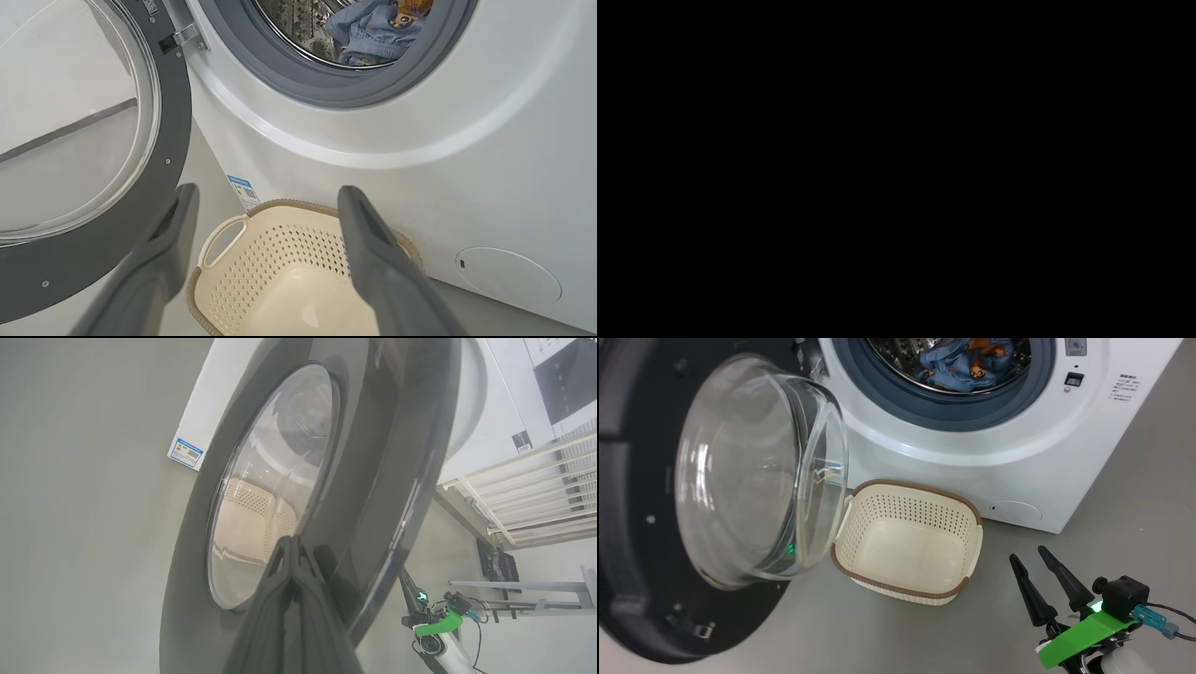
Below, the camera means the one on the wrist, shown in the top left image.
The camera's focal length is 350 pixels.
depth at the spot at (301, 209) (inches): 21.0
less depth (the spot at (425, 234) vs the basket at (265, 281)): spot at (425, 234)
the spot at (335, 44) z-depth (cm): 53.2
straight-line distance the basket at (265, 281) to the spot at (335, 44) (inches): 16.0
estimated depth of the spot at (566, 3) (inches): 9.0
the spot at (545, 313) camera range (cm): 43.6
